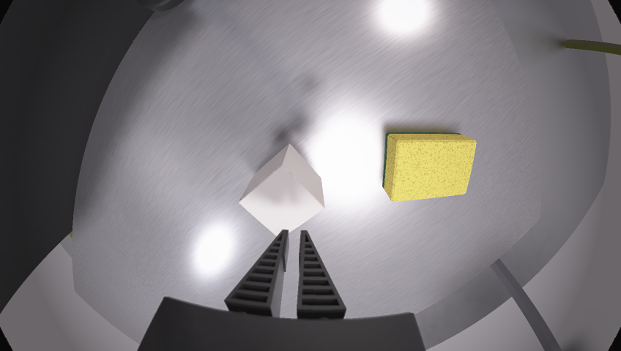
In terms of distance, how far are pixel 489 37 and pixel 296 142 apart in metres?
0.28

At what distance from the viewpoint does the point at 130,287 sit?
1.179 feet

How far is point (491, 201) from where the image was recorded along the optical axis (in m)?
0.25

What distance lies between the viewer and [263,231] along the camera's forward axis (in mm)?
265

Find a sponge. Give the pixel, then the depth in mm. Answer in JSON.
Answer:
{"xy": [426, 164], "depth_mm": 191}

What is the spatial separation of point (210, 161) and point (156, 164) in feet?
0.28

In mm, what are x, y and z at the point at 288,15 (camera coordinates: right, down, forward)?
(-21, -154, 166)

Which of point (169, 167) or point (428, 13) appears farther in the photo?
point (169, 167)

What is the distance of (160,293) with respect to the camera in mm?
351

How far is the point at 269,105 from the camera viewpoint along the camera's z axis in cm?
20.3

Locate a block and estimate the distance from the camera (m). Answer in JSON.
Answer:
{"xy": [284, 192], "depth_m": 0.172}

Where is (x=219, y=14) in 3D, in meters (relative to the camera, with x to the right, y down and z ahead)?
(-0.093, -0.163, 0.162)

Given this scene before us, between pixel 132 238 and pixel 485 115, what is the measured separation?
0.58 metres

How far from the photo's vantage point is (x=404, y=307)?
35.3cm

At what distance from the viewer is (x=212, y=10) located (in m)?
0.16

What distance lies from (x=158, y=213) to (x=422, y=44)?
0.40 meters

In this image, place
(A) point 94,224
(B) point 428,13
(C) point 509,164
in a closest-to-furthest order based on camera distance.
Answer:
(B) point 428,13 < (C) point 509,164 < (A) point 94,224

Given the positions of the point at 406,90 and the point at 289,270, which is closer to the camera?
the point at 406,90

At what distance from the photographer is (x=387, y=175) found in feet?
0.72
